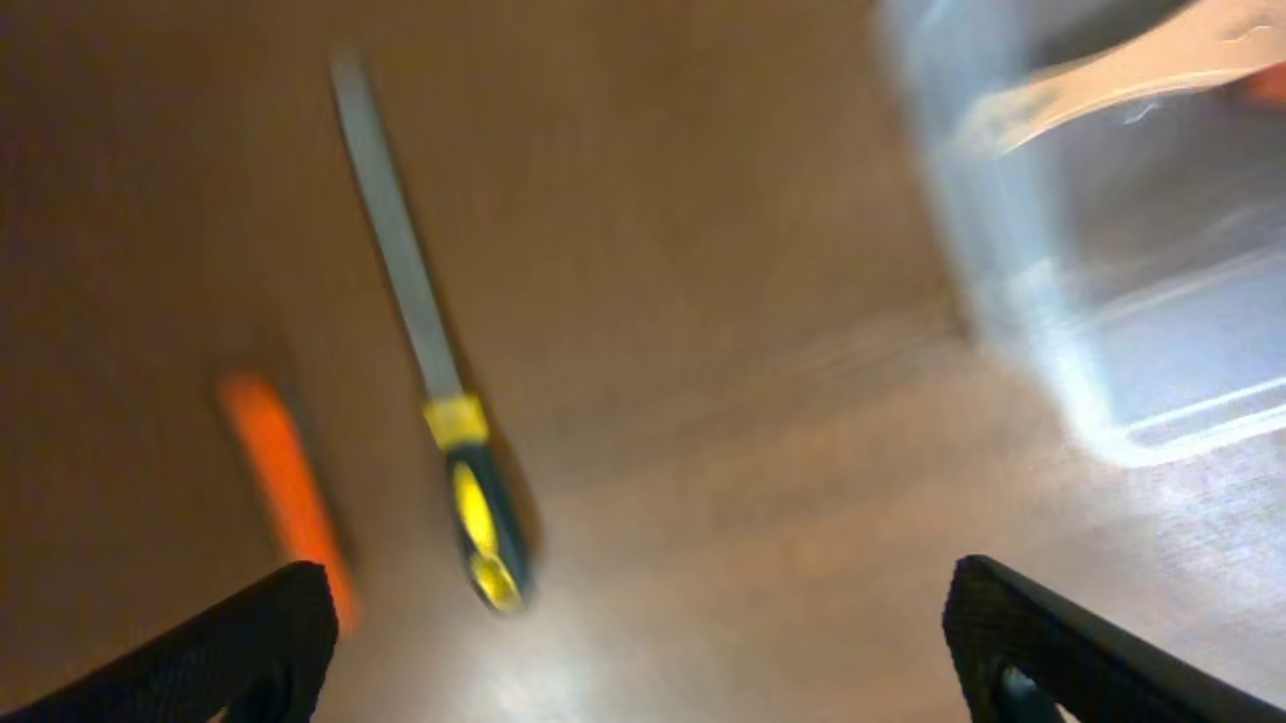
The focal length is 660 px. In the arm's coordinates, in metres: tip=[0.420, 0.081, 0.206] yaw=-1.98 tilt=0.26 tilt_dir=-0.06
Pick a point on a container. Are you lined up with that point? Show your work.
Container: at (1114, 223)
Where the gripper would land: (686, 338)
Offset right in the image ≈ 0.187 m
Offset up in the image ≈ 0.055 m
Image right, in the arm's axes = (cos(yaw), sin(yaw)) = (cos(-1.98), sin(-1.98)) = (-0.398, -0.917)
Image up, in the arm's axes = (-sin(yaw), cos(yaw)) = (0.917, -0.398)
Move = offset right × image right + offset up × image up = 0.187 × (-0.398, -0.917) + 0.055 × (0.917, -0.398) = (-0.024, -0.193) m
New position = tip + move = (0.420, 0.081) + (-0.024, -0.193) = (0.396, -0.112) m
Distance to move = √((-0.024)² + (-0.193)²) = 0.194 m
Lined up (within 0.02 m)? 0.194 ≥ 0.02, so no
